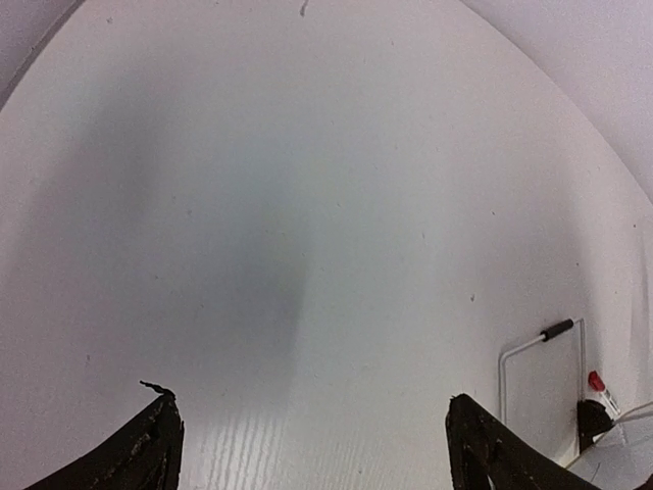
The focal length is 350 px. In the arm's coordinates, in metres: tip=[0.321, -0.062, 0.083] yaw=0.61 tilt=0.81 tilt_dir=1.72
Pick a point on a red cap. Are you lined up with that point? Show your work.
Red cap: at (595, 380)
Going straight down, the gripper lands at: (250, 377)
Error right in the picture ~ 0.387 m
Error up in the picture ~ -0.058 m
Picture right, in the arm's axes = (cos(yaw), sin(yaw)) = (cos(0.61), sin(0.61)) = (0.820, 0.573)
Picture up, in the arm's axes = (-sin(yaw), cos(yaw)) = (-0.573, 0.820)
Move = error right * picture right + error up * picture up = 0.387 * (0.820, 0.573) + (-0.058) * (-0.573, 0.820) = (0.351, 0.174) m
New position = tip + move = (0.321, -0.062) + (0.351, 0.174) = (0.672, 0.112) m
Length of the move = sqrt(0.351**2 + 0.174**2) = 0.392 m
Lined up (within 0.02 m)? 0.392 >= 0.02, so no
